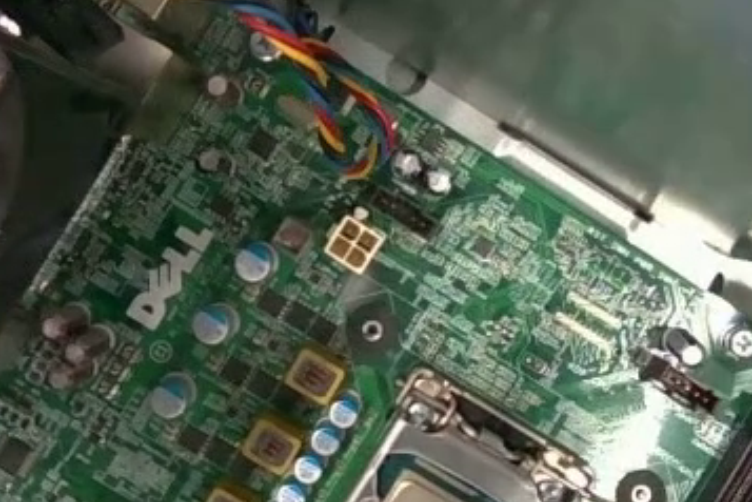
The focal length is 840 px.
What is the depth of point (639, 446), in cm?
20.0
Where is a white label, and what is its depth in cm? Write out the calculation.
Location: (165, 279)
Edges: (139, 322), (194, 232)
Apparent size = √((194 - 139)² + (322 - 232)²) = 105 px
Physical size ≈ 2.4 cm
Depth = focal length × physical size / apparent size = 840 × 2.4 / 105 = 19.2 cm
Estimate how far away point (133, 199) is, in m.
0.192
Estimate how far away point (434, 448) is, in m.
0.192
